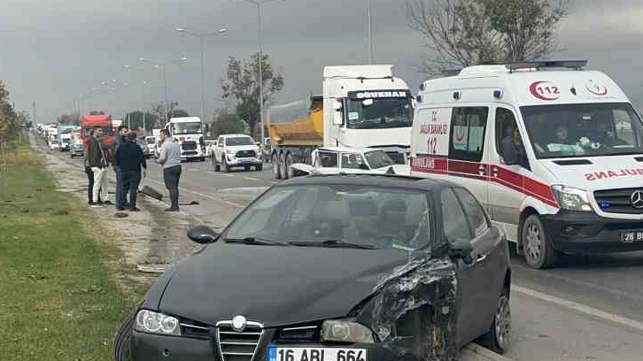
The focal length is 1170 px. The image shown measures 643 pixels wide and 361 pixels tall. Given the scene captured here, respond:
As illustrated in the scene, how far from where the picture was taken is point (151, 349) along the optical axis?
22.1 ft

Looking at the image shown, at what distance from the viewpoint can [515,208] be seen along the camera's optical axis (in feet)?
49.8

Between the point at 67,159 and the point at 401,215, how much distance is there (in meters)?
76.2

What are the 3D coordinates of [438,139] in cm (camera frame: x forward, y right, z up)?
(1735, 174, 61)

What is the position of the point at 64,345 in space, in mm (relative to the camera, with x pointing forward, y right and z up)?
(8706, -1847, -1196)

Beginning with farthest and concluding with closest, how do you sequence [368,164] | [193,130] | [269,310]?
[193,130], [368,164], [269,310]

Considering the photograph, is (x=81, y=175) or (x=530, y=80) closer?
(x=530, y=80)

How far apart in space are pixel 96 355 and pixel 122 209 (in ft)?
57.7

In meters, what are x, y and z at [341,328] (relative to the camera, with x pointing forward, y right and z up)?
(6.53, 0.11, -0.82)

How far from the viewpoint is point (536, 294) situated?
1261 centimetres

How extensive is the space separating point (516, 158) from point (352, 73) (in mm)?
22553

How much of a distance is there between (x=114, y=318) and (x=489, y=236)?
10.7ft

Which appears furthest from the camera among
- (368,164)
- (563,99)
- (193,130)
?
(193,130)

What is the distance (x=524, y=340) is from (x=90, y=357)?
3.66 meters

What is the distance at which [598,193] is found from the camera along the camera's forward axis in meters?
14.0

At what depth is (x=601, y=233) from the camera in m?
14.0

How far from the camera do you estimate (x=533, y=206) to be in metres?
14.7

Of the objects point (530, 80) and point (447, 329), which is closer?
point (447, 329)

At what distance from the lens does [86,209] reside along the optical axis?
2680cm

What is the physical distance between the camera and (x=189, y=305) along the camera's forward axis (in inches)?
269

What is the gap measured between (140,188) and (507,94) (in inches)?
851

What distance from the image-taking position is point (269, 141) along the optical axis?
50.2 metres

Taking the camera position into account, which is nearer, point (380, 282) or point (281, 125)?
point (380, 282)
